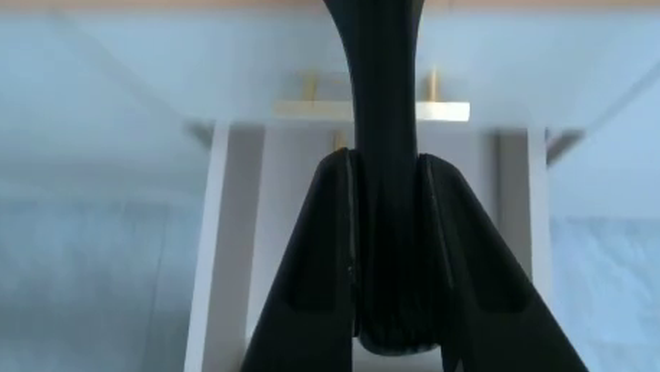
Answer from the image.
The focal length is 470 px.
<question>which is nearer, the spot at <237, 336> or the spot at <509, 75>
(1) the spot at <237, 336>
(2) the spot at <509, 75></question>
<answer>(2)</answer>
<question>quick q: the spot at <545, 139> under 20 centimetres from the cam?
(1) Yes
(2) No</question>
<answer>(2)</answer>
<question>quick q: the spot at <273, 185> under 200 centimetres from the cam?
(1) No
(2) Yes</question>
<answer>(2)</answer>
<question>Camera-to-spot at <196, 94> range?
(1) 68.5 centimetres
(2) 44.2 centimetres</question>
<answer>(2)</answer>
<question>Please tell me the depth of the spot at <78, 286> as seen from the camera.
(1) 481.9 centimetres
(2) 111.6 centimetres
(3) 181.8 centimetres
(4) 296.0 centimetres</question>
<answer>(2)</answer>
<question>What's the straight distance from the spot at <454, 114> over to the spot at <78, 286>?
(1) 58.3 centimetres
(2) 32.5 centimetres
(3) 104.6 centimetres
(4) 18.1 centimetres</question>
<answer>(3)</answer>
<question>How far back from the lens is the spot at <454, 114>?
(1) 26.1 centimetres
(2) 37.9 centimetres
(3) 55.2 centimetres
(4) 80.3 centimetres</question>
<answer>(2)</answer>
